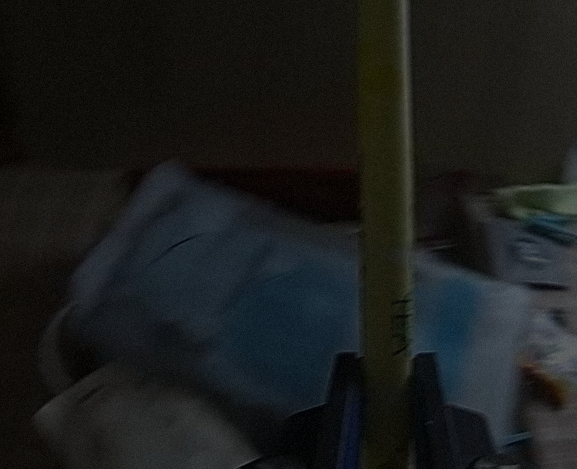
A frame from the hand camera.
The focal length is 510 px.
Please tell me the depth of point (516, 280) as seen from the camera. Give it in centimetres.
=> 39.2 cm.
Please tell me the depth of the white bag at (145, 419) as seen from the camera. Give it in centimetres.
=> 21.8 cm.
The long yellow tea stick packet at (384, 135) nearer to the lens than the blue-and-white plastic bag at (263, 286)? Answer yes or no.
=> Yes.
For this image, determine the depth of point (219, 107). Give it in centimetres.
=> 43.6 cm.
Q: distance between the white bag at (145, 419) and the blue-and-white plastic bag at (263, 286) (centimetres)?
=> 8.7 cm.
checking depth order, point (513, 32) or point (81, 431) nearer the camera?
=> Point (81, 431).
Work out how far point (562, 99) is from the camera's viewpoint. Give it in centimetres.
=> 39.9 cm.
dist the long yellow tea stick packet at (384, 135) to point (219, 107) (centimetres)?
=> 35.2 cm.
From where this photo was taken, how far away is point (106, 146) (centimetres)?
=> 46.7 cm.
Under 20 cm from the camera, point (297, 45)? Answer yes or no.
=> No.
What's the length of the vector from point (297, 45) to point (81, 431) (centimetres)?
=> 32.0 cm.
